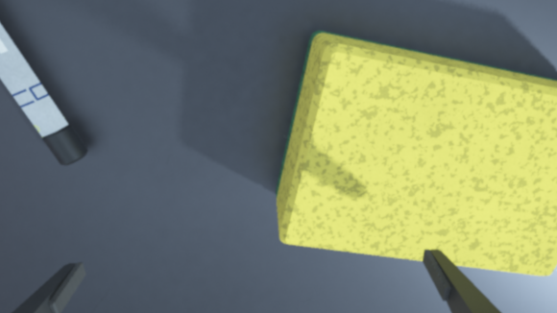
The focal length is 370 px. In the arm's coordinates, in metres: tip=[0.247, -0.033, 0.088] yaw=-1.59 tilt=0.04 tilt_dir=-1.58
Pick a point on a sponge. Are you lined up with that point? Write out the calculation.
Sponge: at (433, 158)
Going straight down, the gripper lands at: (255, 184)
Gap right in the image ≈ 0.057 m
Gap up in the image ≈ 0.024 m
Image right, in the arm's axes = (cos(yaw), sin(yaw)) = (cos(-1.59), sin(-1.59)) = (-0.019, -1.000)
Image up, in the arm's axes = (-sin(yaw), cos(yaw)) = (1.000, -0.019)
Move = gap right * image right + gap up * image up = 0.057 * (-0.019, -1.000) + 0.024 * (1.000, -0.019) = (0.023, -0.057) m
Goal = tip + move = (0.247, -0.033) + (0.023, -0.057) = (0.270, -0.090) m
Distance to move = sqrt(0.023^2 + (-0.057)^2) = 0.061 m
Lined up (within 0.02 m)? 0.061 >= 0.02, so no
